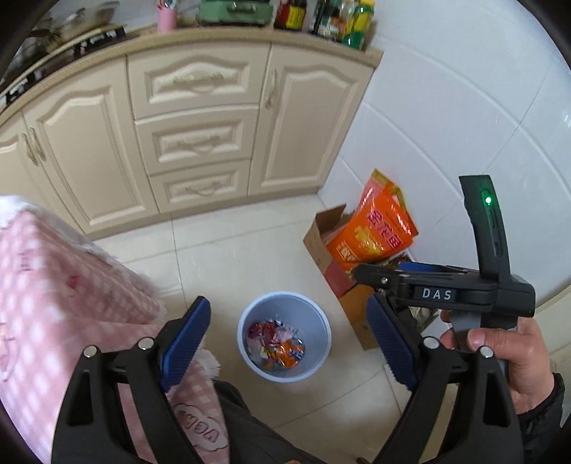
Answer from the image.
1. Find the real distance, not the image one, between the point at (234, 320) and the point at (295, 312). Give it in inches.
About 10.0 in
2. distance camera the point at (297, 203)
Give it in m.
About 1.147 m
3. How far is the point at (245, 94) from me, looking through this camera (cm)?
About 56.2 cm
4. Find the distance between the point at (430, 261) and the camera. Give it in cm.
About 65.3 cm
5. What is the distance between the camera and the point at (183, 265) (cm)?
About 82.3 cm
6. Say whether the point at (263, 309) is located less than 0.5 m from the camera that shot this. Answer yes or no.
No
